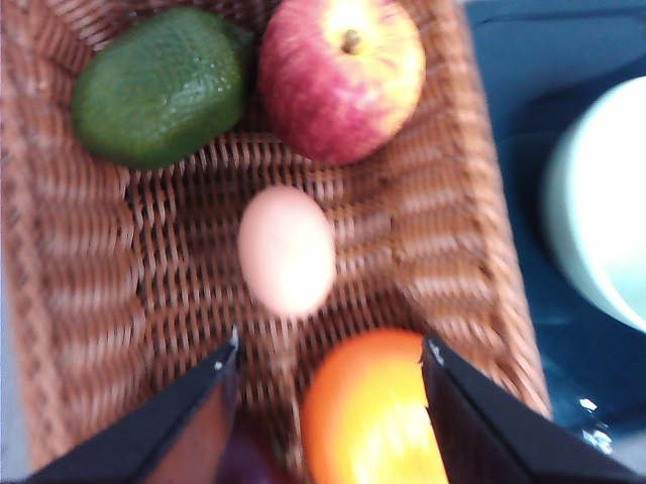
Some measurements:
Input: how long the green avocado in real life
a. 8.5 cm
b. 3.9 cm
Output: a. 8.5 cm
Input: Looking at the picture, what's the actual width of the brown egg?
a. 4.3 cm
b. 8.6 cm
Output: a. 4.3 cm
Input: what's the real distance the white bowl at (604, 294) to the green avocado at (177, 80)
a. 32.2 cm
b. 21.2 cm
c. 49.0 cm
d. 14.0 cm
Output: b. 21.2 cm
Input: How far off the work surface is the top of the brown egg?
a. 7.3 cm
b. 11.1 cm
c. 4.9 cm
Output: c. 4.9 cm
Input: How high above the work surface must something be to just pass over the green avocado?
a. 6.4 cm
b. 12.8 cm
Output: a. 6.4 cm
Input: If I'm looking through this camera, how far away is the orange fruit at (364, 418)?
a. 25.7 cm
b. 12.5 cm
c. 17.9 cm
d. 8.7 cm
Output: c. 17.9 cm
